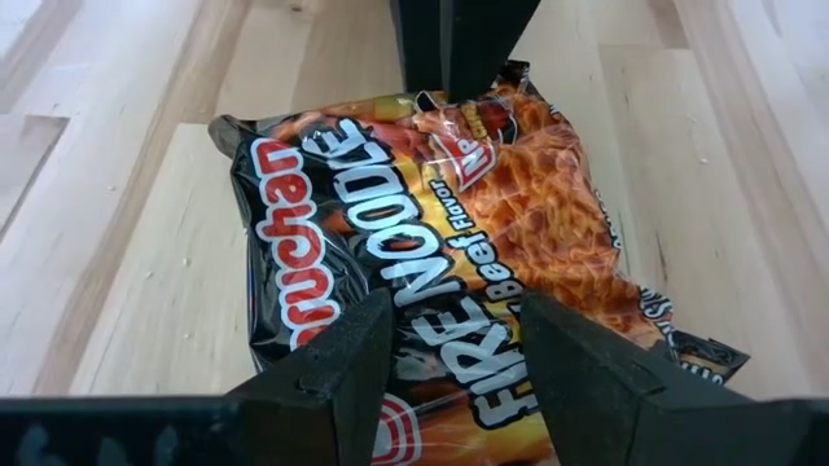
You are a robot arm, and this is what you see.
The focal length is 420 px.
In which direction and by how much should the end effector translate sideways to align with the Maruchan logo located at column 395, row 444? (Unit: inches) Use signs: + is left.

+0.6

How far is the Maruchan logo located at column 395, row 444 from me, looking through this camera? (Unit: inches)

3.7

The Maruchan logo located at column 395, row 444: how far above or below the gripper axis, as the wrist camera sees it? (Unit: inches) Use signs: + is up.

-0.8

